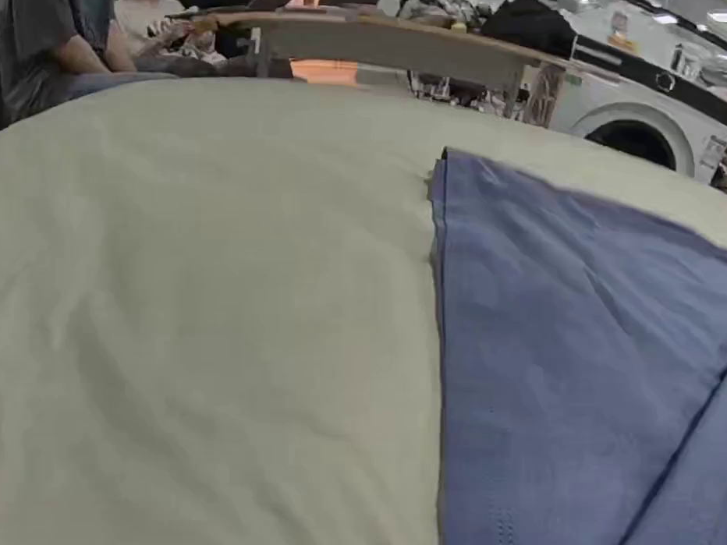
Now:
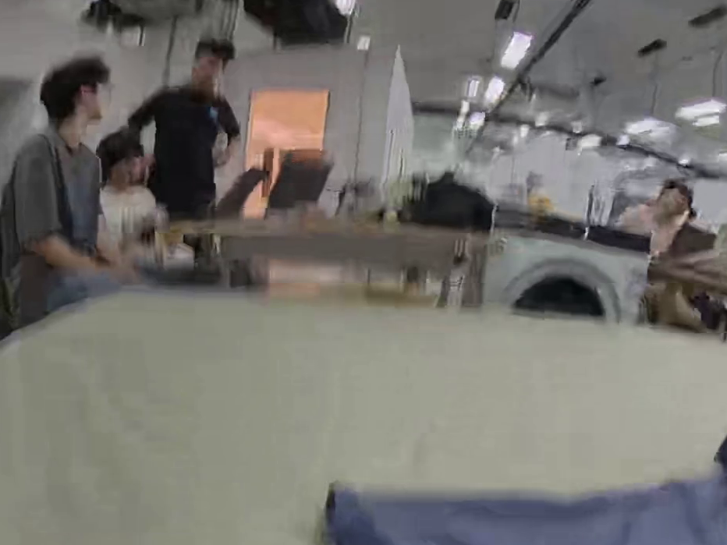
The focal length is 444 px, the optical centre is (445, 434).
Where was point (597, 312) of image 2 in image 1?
[670, 168]
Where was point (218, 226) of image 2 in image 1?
[258, 15]
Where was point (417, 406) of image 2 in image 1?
hidden
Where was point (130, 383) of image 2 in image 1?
[146, 131]
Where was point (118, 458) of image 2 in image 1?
[118, 183]
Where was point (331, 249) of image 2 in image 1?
[387, 51]
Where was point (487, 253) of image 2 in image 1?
[561, 81]
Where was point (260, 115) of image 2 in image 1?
out of view
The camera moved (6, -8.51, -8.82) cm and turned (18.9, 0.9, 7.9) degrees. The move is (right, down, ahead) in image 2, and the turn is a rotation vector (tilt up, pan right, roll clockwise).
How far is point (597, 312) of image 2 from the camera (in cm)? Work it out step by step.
Same point in image 1: (670, 168)
Lens distortion: too large to triangulate
Depth ≈ 149.5 cm
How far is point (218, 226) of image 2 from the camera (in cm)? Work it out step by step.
Same point in image 1: (258, 15)
Lens distortion: too large to triangulate
Depth ≈ 102.7 cm
